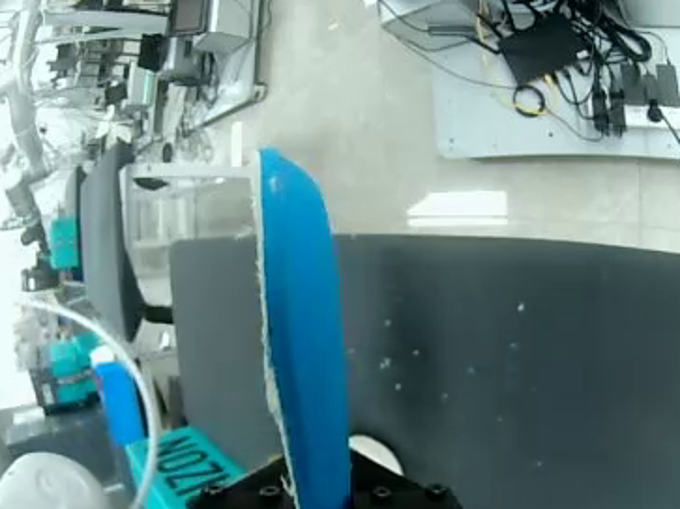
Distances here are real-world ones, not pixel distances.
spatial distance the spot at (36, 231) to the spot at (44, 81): 257.3 centimeters
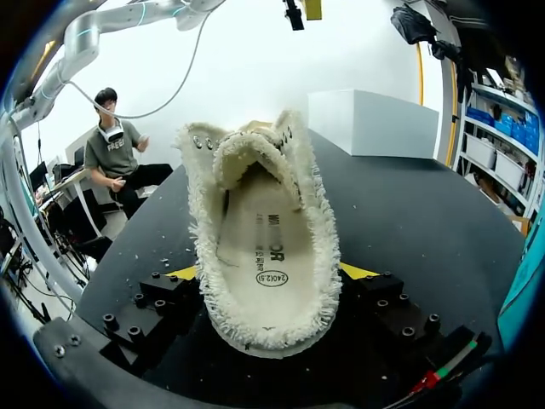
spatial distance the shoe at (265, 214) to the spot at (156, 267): 10.8 centimeters
